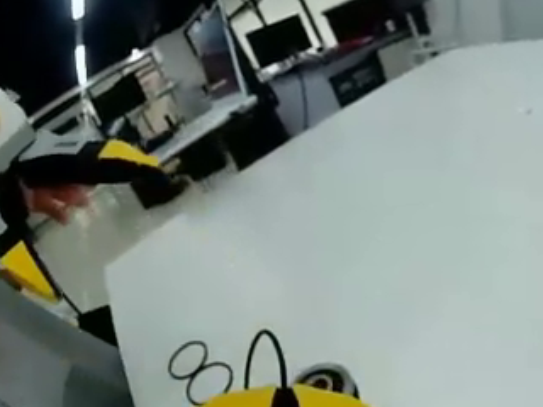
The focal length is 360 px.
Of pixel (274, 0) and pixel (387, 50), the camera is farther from pixel (274, 0).
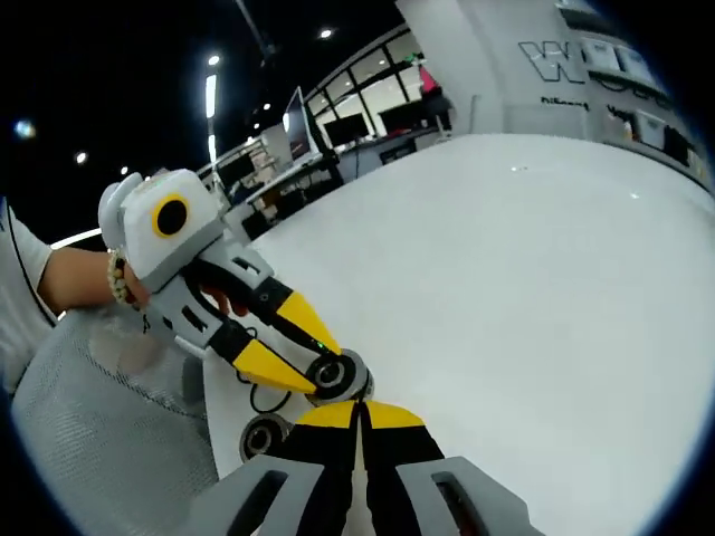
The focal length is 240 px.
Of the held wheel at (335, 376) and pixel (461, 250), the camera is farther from pixel (461, 250).
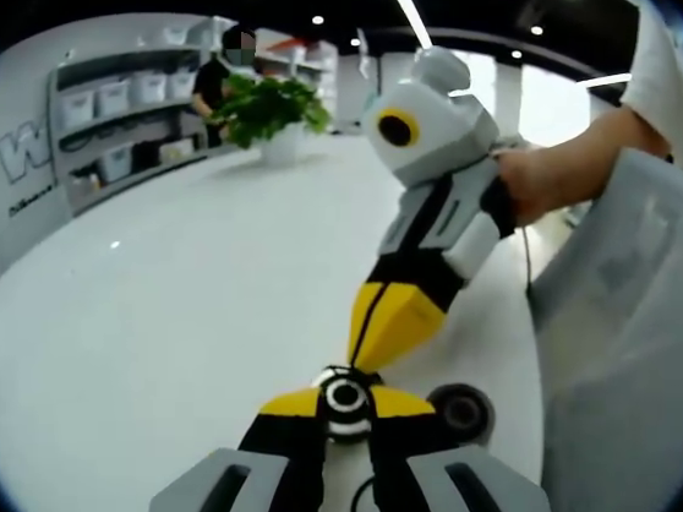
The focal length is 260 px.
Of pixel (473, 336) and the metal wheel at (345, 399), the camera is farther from pixel (473, 336).
